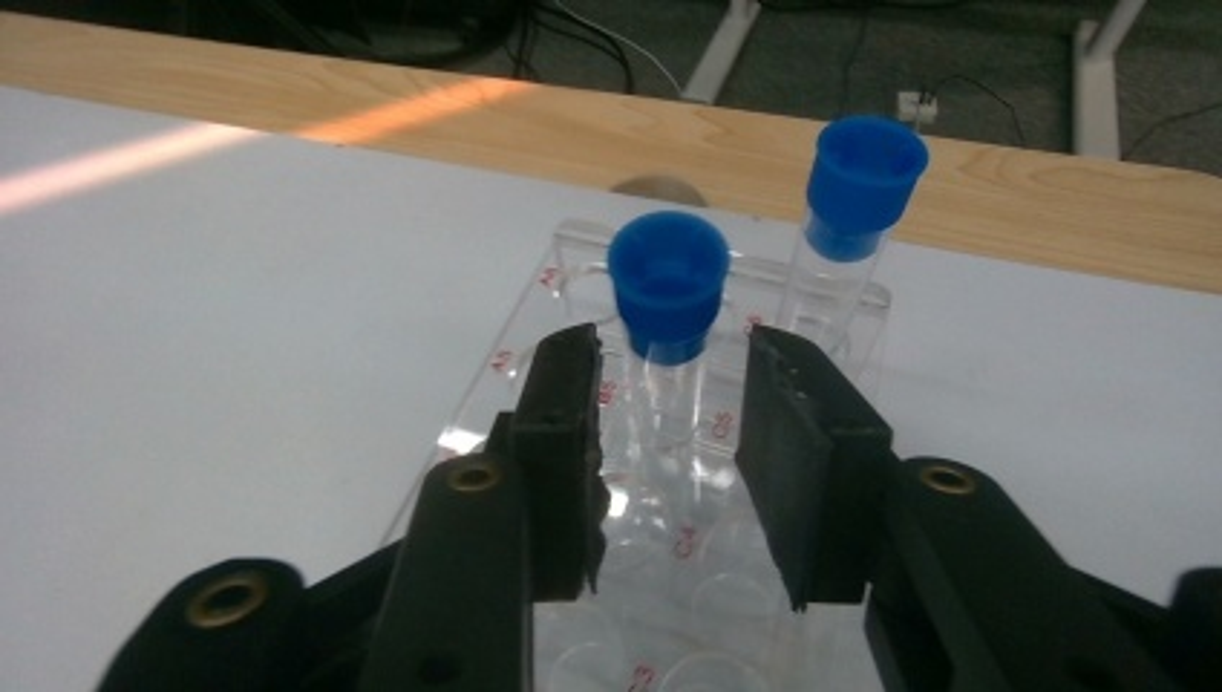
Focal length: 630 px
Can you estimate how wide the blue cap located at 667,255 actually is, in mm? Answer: approximately 12 millimetres
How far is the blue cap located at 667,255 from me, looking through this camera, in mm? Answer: approximately 72 millimetres
